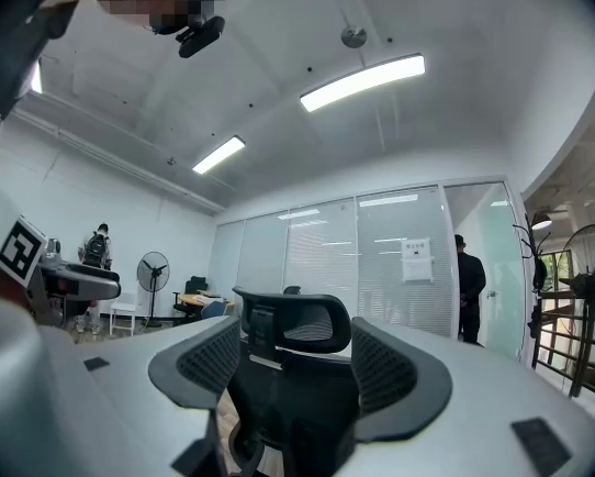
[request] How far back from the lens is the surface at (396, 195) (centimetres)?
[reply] 177.5 centimetres.
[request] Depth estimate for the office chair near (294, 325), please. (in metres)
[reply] 0.357 metres.
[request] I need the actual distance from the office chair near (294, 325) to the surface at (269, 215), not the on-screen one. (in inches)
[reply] 100.9 inches.
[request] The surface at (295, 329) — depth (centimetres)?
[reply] 35.7 centimetres.
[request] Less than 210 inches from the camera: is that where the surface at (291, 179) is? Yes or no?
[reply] Yes.
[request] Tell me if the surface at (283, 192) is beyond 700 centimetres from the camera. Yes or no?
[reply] No.
